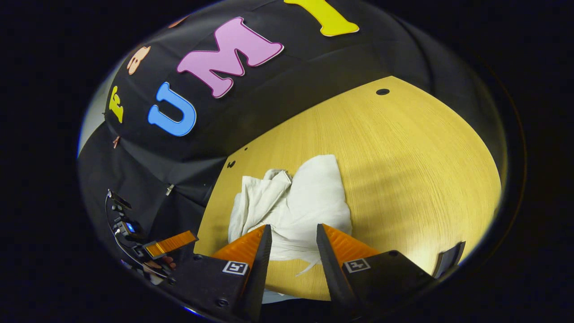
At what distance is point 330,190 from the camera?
269 millimetres

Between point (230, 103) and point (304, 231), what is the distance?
2.105 feet

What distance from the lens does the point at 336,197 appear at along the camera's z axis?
0.835 feet

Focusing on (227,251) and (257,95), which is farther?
(257,95)

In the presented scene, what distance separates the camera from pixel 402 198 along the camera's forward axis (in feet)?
0.620

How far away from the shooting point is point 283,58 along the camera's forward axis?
407 millimetres

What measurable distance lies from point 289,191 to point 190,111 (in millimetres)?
665

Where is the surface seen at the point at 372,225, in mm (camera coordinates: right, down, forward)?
(148, 120, 198)

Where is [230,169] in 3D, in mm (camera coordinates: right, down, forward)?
(-345, 29, 817)

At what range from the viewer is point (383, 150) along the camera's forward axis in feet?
0.903

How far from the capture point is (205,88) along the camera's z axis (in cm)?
48.0

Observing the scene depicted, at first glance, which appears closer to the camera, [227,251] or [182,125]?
[227,251]

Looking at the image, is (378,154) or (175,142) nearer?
(378,154)

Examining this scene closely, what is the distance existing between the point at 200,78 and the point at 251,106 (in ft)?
0.974

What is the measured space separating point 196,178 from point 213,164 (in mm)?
216

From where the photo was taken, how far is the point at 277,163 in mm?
531

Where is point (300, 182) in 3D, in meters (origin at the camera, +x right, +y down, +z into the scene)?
(0.029, 0.044, 0.323)

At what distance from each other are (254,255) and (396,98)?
1.810 feet

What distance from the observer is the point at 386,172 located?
0.800ft

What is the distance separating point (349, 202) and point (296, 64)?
22.07 inches

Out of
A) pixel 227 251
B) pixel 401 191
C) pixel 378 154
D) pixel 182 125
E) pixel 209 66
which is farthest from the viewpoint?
pixel 182 125

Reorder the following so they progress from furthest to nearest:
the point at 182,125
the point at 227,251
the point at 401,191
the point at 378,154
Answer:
the point at 182,125 > the point at 378,154 > the point at 401,191 > the point at 227,251

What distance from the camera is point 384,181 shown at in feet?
0.775
